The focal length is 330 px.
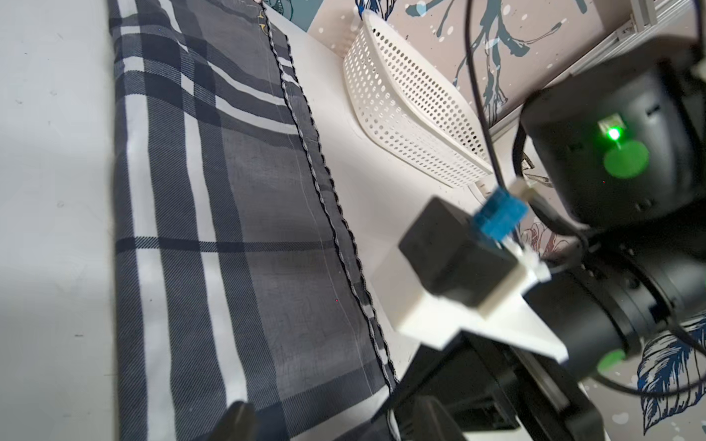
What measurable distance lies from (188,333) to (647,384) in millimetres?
806

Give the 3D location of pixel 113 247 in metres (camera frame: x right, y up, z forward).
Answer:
(-0.142, -0.015, 0.191)

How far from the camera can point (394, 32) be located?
0.610m

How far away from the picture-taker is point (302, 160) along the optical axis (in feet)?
1.205

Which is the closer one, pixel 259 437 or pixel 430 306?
pixel 430 306

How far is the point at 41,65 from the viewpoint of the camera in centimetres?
21.5

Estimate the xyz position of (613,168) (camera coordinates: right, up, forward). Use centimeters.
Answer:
(9.6, 1.8, 12.9)

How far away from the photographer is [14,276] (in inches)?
6.07

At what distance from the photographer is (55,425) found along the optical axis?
0.140m

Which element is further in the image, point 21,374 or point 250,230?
point 250,230

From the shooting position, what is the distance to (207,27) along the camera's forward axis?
37.2cm

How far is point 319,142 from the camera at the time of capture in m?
0.410

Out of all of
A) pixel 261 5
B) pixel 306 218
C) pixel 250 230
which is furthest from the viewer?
pixel 261 5

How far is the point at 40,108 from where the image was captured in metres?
0.201

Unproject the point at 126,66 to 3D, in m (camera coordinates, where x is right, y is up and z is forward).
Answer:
(-0.177, 0.112, 0.252)

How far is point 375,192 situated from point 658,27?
694mm

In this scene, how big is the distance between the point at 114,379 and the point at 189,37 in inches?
12.32

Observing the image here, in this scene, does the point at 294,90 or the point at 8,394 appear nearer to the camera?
the point at 8,394

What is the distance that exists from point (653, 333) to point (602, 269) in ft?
0.101

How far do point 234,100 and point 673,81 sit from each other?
32.5 centimetres

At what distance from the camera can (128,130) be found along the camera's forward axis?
0.230m

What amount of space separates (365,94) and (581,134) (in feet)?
1.313

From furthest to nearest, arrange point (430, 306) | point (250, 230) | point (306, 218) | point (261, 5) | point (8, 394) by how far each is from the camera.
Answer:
point (261, 5), point (306, 218), point (250, 230), point (8, 394), point (430, 306)
